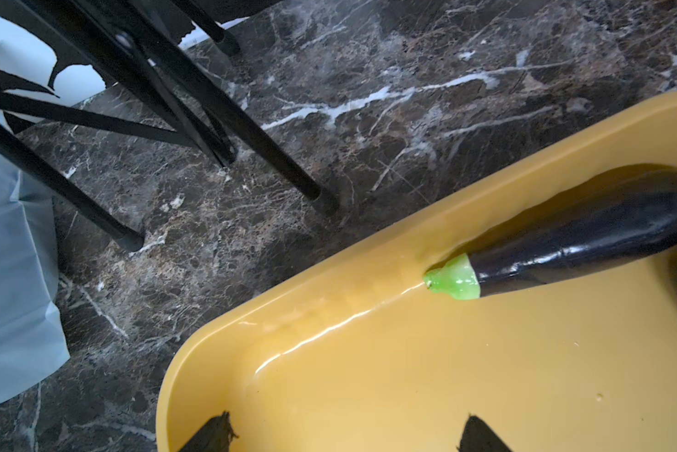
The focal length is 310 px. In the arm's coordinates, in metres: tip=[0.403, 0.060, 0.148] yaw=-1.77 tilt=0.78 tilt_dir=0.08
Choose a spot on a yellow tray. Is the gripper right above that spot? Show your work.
Yellow tray: at (382, 401)
Going straight down, the gripper lands at: (390, 385)
Error right in the image ~ -0.006 m
Error up in the image ~ -0.009 m
Image right, in the arm's axes = (cos(yaw), sin(yaw)) = (cos(-1.77), sin(-1.77)) = (-0.198, -0.980)
Image up, in the arm's axes = (-sin(yaw), cos(yaw)) = (0.980, -0.198)
Move = error right * image right + error up * image up = -0.006 * (-0.198, -0.980) + (-0.009) * (0.980, -0.198) = (-0.008, 0.008) m
Target = tip + move = (0.403, 0.060) + (-0.008, 0.008) = (0.395, 0.068) m
Length of the move = sqrt((-0.008)**2 + 0.008**2) = 0.011 m
Lined up (within 0.02 m)? 0.011 < 0.02, so yes
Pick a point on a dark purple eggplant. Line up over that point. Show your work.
Dark purple eggplant: at (581, 236)
Going straight down, the gripper lands at: (390, 385)
Error right in the image ~ 0.116 m
Error up in the image ~ 0.083 m
Image right, in the arm's axes = (cos(yaw), sin(yaw)) = (cos(-1.77), sin(-1.77)) = (-0.198, -0.980)
Image up, in the arm's axes = (-sin(yaw), cos(yaw)) = (0.980, -0.198)
Move = error right * image right + error up * image up = 0.116 * (-0.198, -0.980) + 0.083 * (0.980, -0.198) = (0.058, -0.130) m
Target = tip + move = (0.403, 0.060) + (0.058, -0.130) = (0.461, -0.070) m
Length of the move = sqrt(0.058**2 + (-0.130)**2) = 0.142 m
Lined up before the move (within 0.02 m)? 0.142 >= 0.02, so no
